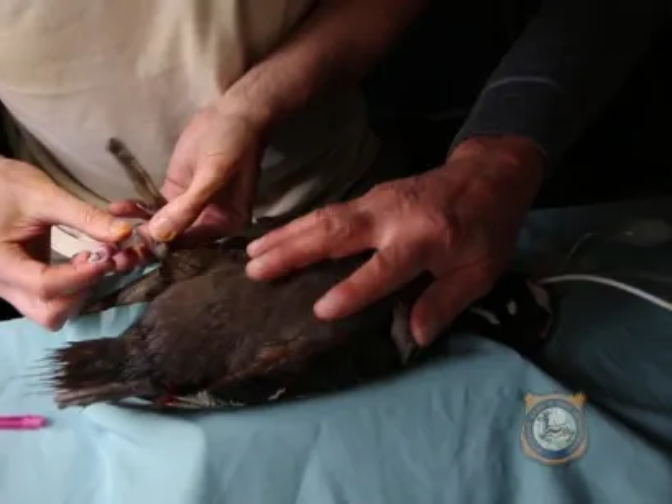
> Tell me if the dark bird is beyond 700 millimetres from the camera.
Yes.
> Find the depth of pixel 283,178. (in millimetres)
1338
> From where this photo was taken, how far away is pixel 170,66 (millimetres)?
1229
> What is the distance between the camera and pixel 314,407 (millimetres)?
1120
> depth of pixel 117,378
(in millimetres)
1106
